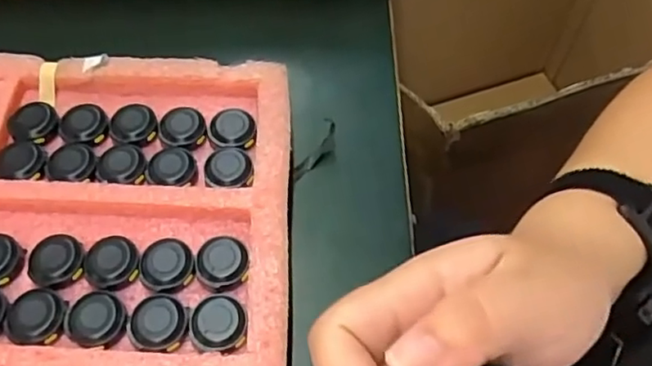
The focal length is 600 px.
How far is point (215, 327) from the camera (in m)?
0.306
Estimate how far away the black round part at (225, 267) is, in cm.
33.0
